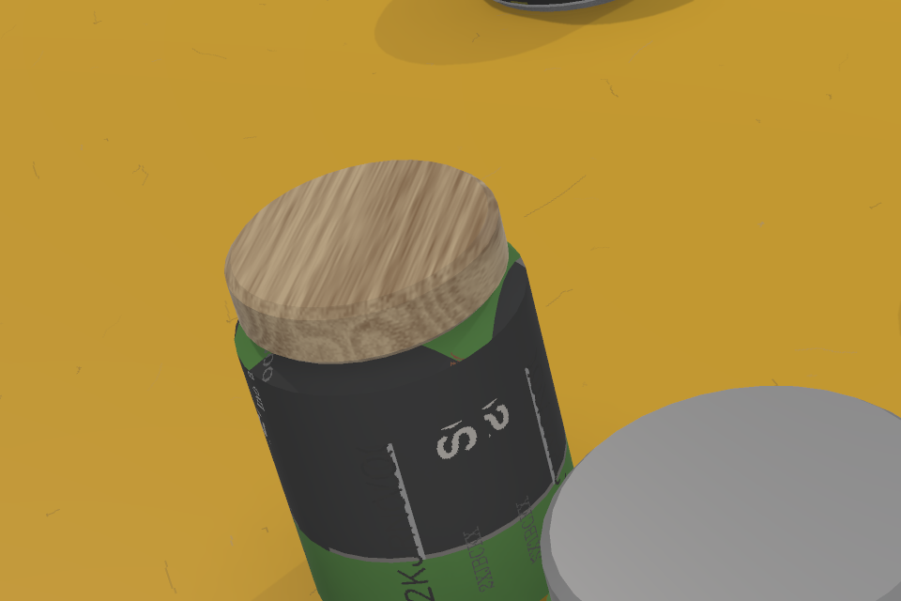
**Pixel x=362, y=440 vs pixel x=893, y=507, which is nearer the lens?**
Pixel x=893, y=507

**The jar at x=401, y=383 vs pixel x=254, y=442, which is nearer the lens?**
The jar at x=401, y=383

**Pixel x=319, y=213 vs pixel x=630, y=276, which is nearer the lens?**
Pixel x=319, y=213

**Pixel x=665, y=372 vs pixel x=885, y=29, which is nearer the lens?**
Pixel x=665, y=372

**I want to know how far pixel x=254, y=442 is from the jar at x=401, y=383. (Unit: centimeters) Roughly is fine. Don't use digits.**
Fourteen centimetres

**Judging from the image, how far is pixel x=665, y=372 from pixel x=893, y=507, in centimeters? Roughly is fine. Don't use digits.**
Twenty-three centimetres

